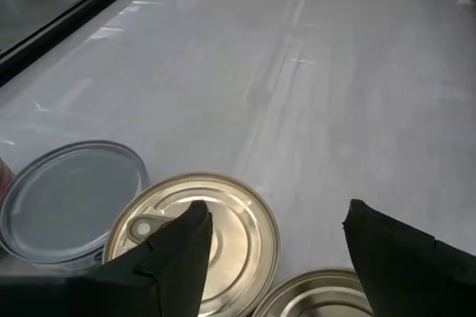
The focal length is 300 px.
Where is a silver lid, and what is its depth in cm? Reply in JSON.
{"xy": [70, 194], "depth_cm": 18.2}
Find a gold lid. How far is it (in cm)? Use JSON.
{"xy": [229, 223], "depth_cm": 16.0}
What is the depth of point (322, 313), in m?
0.132
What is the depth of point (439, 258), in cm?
6.4
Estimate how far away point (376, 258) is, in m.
0.083
